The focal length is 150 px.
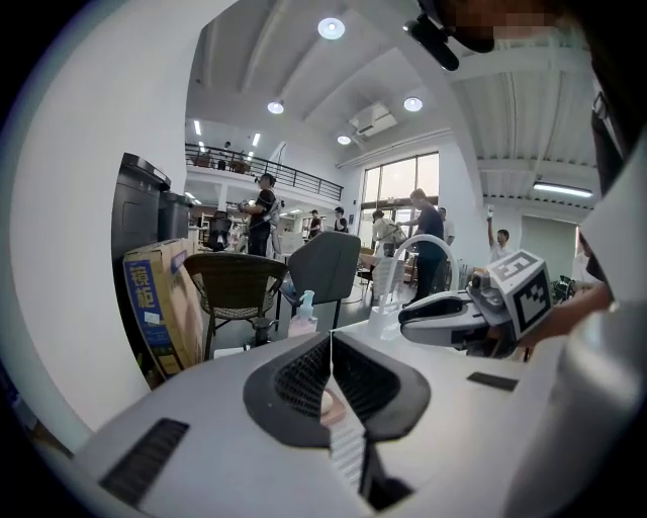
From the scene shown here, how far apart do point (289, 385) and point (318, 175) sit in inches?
269.15

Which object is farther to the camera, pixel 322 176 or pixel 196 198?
pixel 322 176

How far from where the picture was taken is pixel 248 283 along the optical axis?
60.8 cm

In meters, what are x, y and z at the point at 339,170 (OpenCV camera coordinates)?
(0.650, -3.933, 6.331)

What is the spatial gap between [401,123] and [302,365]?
6456 mm

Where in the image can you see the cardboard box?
[153, 304]

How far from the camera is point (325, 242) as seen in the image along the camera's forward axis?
2.375 feet

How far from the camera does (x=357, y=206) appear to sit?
6130mm

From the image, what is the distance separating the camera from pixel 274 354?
2.81 inches

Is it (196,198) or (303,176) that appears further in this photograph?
(303,176)

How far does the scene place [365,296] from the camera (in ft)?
7.85

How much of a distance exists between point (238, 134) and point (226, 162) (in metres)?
1.08

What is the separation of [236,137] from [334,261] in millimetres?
6128

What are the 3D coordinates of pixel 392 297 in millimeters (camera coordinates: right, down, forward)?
(1054, 628, 2214)

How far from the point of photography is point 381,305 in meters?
0.45

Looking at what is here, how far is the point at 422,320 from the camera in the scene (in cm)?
16.0

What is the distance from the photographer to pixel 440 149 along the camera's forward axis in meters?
3.38

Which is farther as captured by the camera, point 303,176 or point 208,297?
point 303,176
